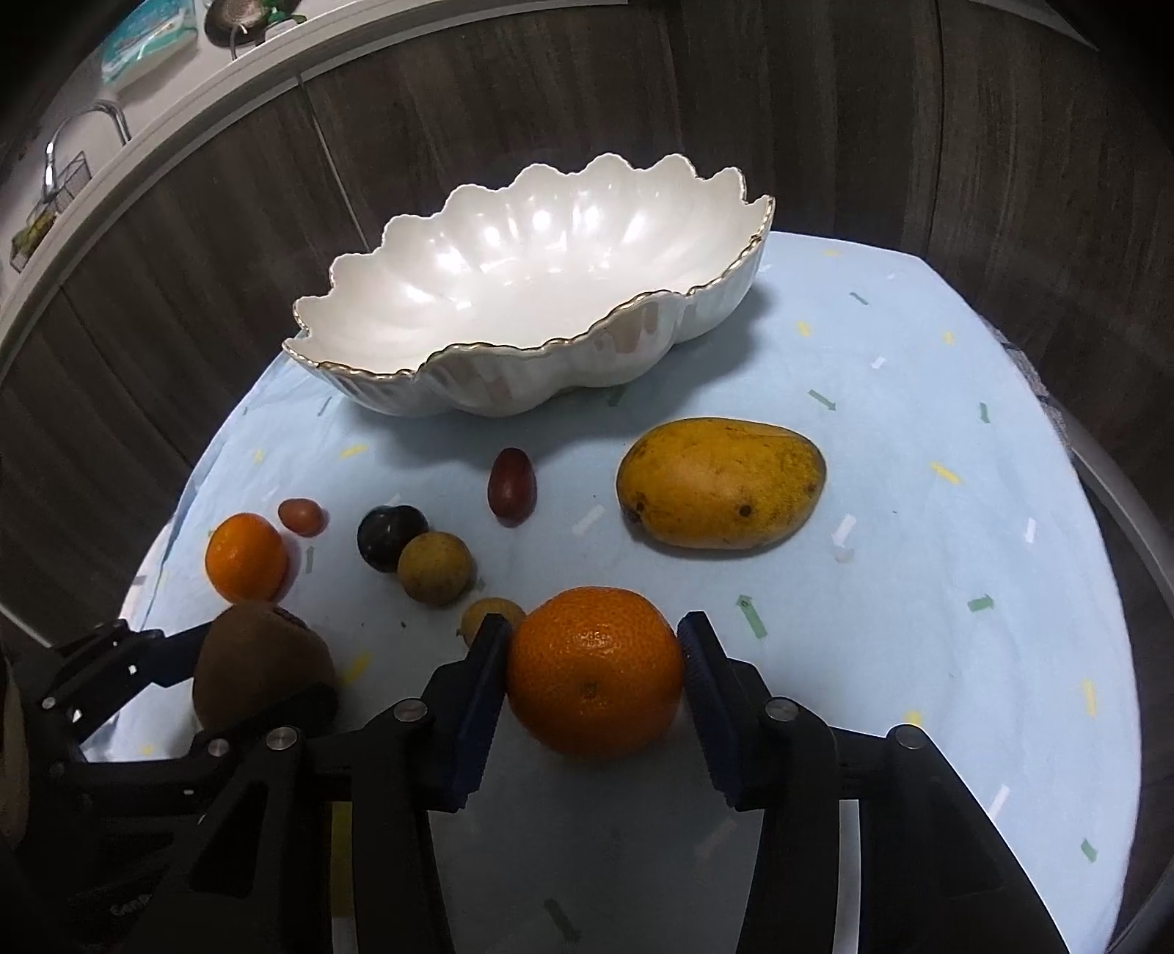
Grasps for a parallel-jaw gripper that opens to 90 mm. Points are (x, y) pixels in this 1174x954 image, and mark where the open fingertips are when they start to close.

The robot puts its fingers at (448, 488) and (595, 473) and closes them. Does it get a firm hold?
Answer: Yes

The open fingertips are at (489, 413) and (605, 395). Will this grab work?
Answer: No

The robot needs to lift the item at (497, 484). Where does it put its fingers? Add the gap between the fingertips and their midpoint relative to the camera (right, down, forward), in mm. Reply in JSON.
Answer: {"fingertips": [[471, 495], [563, 484]], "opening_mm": 40, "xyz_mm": [-32, -6, 183]}

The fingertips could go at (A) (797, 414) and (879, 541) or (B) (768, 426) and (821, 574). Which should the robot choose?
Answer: B

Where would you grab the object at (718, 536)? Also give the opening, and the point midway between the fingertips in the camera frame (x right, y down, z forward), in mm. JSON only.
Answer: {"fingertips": [[647, 422], [647, 614]], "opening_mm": 84, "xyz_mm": [19, 0, 160]}

